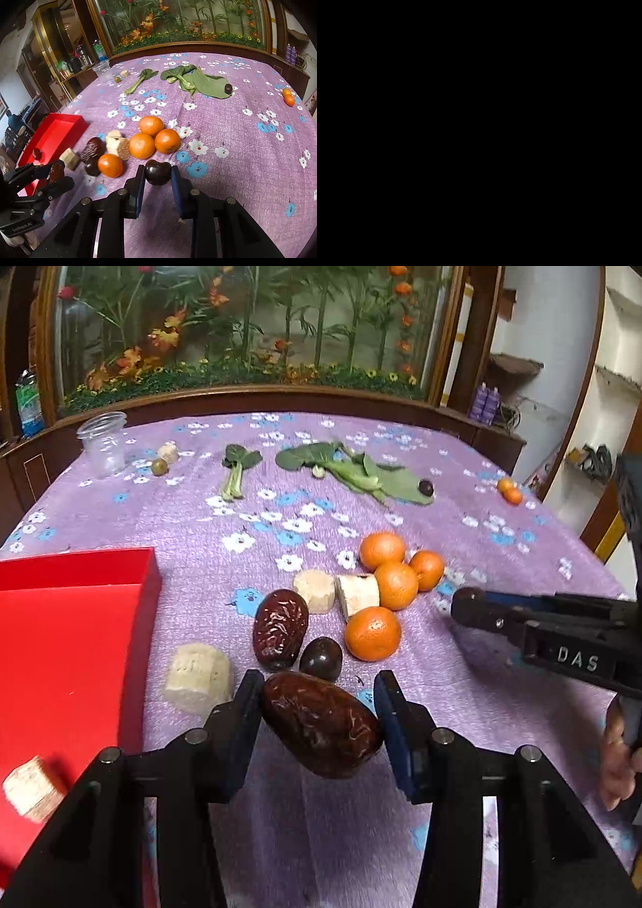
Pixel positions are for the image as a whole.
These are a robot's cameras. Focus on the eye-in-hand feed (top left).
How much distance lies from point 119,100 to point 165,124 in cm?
16.8

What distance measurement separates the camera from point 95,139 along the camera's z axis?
18.3cm

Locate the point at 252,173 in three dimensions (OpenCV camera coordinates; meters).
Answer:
(0.122, 0.047, 0.114)

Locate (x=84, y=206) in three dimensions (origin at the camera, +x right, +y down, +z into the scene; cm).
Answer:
(-4.6, 4.4, 5.7)

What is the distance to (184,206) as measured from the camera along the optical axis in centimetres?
6.9

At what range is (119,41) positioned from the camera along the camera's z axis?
105.7cm

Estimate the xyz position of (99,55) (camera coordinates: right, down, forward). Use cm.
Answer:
(-69.9, -99.8, 113.0)

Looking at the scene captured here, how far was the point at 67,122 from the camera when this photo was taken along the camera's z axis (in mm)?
293

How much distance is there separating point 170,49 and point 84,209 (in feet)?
4.211

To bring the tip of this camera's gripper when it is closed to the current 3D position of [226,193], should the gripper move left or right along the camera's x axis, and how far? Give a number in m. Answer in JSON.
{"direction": "right", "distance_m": 0.079}

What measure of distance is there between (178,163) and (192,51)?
117.9 centimetres

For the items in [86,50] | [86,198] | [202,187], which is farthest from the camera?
[86,50]

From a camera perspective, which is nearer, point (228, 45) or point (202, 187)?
point (202, 187)

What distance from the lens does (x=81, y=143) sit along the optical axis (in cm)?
22.4

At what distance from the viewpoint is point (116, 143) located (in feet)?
0.515

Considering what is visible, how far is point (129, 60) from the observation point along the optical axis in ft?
1.893

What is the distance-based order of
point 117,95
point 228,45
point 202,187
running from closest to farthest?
point 202,187 → point 117,95 → point 228,45

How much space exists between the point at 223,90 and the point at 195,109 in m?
0.100

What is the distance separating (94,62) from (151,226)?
1.805m

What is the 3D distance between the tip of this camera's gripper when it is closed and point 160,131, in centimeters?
5.2

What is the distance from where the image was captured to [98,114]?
10.88 inches

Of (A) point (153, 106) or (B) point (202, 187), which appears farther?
(A) point (153, 106)

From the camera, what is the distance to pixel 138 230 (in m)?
0.106

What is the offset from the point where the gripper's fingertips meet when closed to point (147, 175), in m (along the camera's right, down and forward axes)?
(-0.010, 0.001, -0.014)

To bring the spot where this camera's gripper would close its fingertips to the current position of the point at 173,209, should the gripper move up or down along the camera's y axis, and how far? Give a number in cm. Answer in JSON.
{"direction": "down", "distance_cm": 4.3}

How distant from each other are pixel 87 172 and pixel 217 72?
16.15 inches

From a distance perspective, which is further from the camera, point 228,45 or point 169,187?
point 228,45
